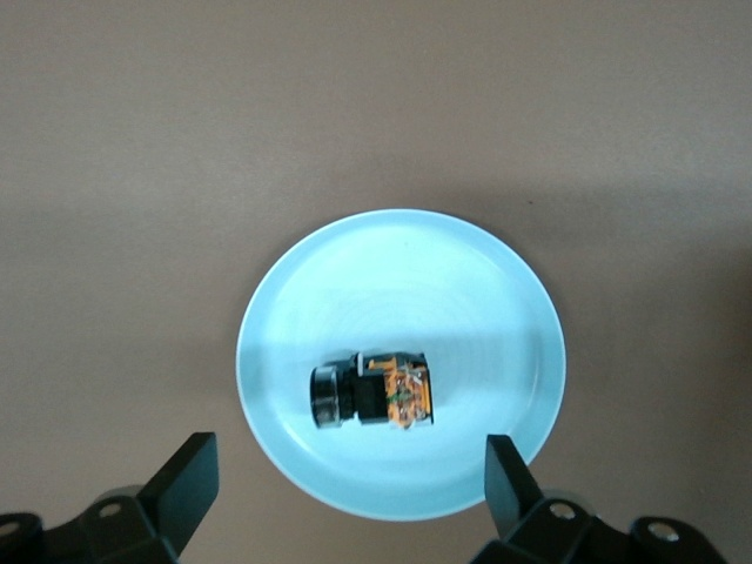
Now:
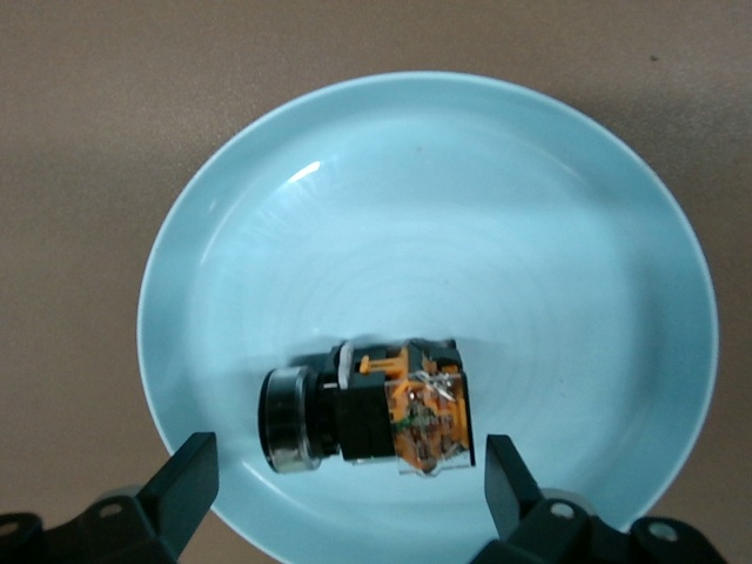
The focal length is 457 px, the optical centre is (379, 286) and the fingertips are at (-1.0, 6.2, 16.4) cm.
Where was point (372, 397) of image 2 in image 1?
[376, 381]
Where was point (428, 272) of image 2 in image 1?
[409, 312]
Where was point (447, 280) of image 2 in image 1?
[419, 317]
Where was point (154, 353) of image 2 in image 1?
[246, 359]
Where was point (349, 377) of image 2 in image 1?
[363, 370]
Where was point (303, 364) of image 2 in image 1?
[334, 364]
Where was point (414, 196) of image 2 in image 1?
[402, 269]
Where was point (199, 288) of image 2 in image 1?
[272, 318]
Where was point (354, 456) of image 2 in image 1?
[364, 417]
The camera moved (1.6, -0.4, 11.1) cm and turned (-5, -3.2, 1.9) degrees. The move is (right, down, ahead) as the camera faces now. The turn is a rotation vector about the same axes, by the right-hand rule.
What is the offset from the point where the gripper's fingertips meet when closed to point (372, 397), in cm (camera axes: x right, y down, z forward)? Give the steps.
Match in image 1: (376, 381)
Lens distortion: small
Corrected for the turn = (376, 381) rotated by (5, 3.2, -1.9) degrees = (404, 340)
Parallax in y = 340 - 397 = -57 px
Pixels from centre = 340 - 286 = 54 px
Depth = (focal length * move down - pixels from centre * move ahead) / parallax = (457 * (-0.4) - 54 * 11.1) / (-57) = (-182.8 - 599.4) / (-57) = -782.2 / (-57) = 13.7 cm
Right of the camera = (x - centre x) * depth / focal length = (372 - 379) * 13.7 / 457 = -0.2 cm
Down from the camera = (y - centre y) * depth / focal length = (397 - 286) * 13.7 / 457 = 3.3 cm
Offset = (right, down, depth) - fingertips = (-0.2, 3.3, 13.7) - (-1.0, 6.2, 16.4) = (0.8, -2.9, -2.7) cm
Would the fingertips close on that exact spot? no
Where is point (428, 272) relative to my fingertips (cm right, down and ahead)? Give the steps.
Match in image 1: (409, 312)
Lens distortion: small
Corrected for the turn = (409, 312) rotated by (5, 3.2, -1.9) degrees = (435, 271)
Parallax in x = 435 - 428 = 7 px, too small to triangulate
Estimated depth ~ 15.3 cm
Right of the camera = (x - centre x) * depth / focal length = (428 - 379) * 15.3 / 457 = 1.6 cm
Down from the camera = (y - centre y) * depth / focal length = (272 - 286) * 15.3 / 457 = -0.5 cm
Offset = (right, down, depth) - fingertips = (1.6, -0.5, 15.3) - (-1.0, 6.2, 16.4) = (2.6, -6.7, -1.1) cm
Would the fingertips close on that exact spot? no
